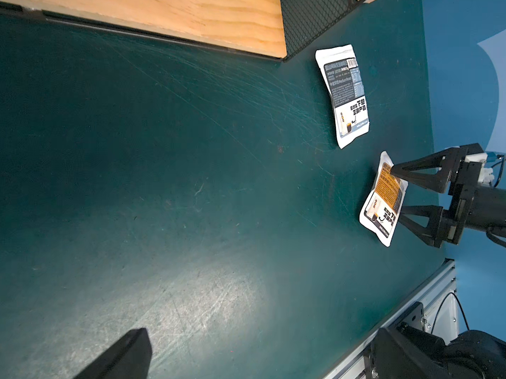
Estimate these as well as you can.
Lateral offset direction of the grey-blue bag at pixel x=343, y=94 relative to the TCP: left or right? right
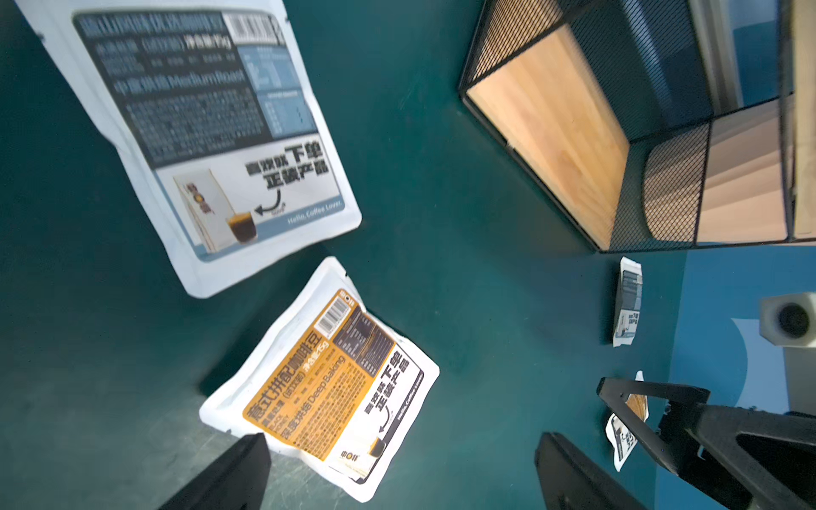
Lateral offset direction of the yellow-panel pouch at pixel x=326, y=379 relative to the TCP: left or right? left
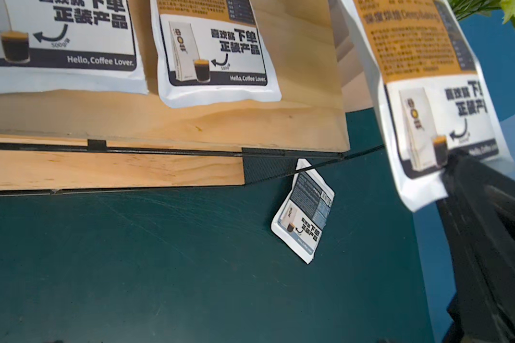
Lateral offset direction of the yellow-panel bag at pixel x=418, y=51 relative to the TCP: left or right? right
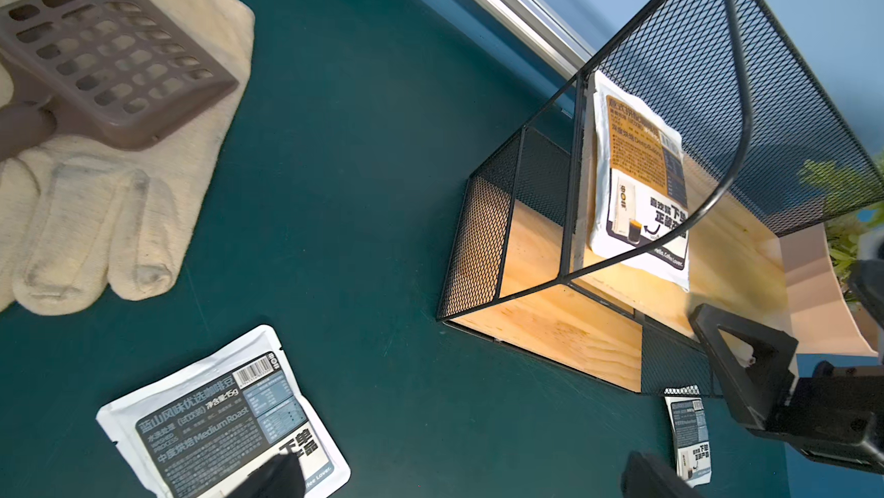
Lateral offset direction of the cream work glove at pixel x=101, y=201 relative to the TCP: left or right? left
